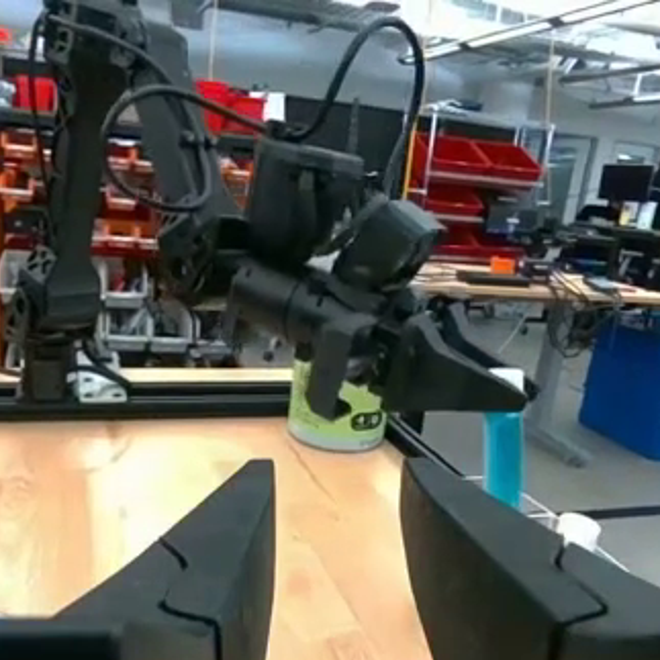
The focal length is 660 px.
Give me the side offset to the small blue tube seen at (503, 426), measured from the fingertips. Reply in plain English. Around 12.3 cm to the right.
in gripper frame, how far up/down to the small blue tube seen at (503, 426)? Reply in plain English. It's 10.9 cm down.
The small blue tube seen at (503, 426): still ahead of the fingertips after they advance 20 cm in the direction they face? Yes
